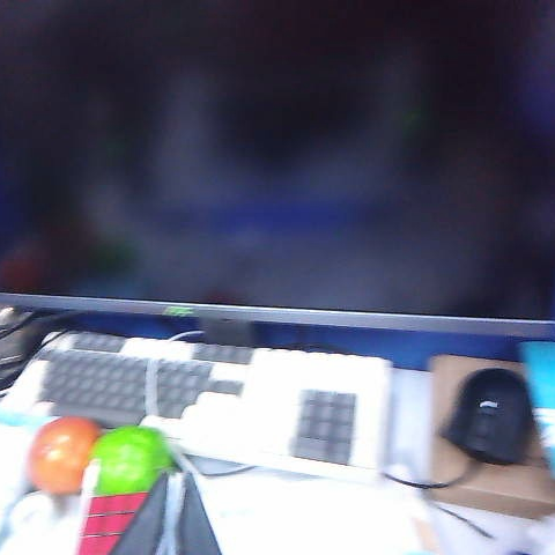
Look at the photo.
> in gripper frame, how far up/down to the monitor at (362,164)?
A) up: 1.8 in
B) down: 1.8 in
B
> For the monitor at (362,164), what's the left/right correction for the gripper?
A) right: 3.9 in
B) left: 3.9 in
A
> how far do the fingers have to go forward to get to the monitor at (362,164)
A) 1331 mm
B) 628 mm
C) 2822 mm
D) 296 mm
D
